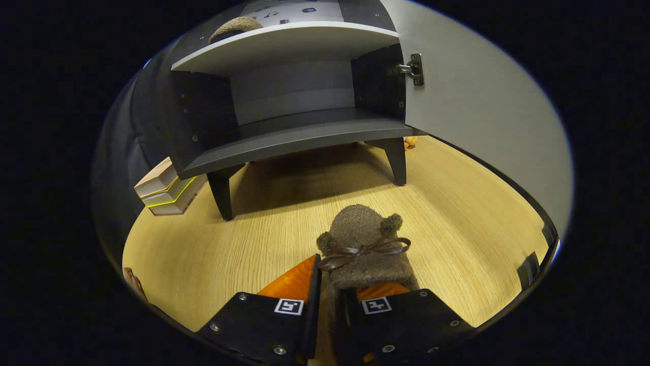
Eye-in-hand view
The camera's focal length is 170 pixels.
1. How far does the shoe cabinet near <289, 112> lie from the point of view of this shot in centimetres? Number only.
37.6
2. Quick one: depth of the spot at pixel <381, 293> in centimetres? Number only.
7.7
3. distance from camera to the spot at pixel <222, 269> in centimetres? Number only.
15.7
4. Work out how far the spot at pixel <278, 276> is from the camera's viewpoint. (Unit: centimetres) Number only.
15.3
5. Does the spot at pixel <309, 192> lie farther from the camera than the spot at pixel <312, 234>? True or false?
true
6. What distance separates the spot at pixel <363, 120> from the camera in centimetres? Number only.
22.8
7. How far off is the spot at pixel <437, 241> from whoever took this picture in centimetres? Number only.
16.7
8. How far is the shoe cabinet near <289, 112> to the spot at pixel <437, 241> in centimetres? Number only.
43.8
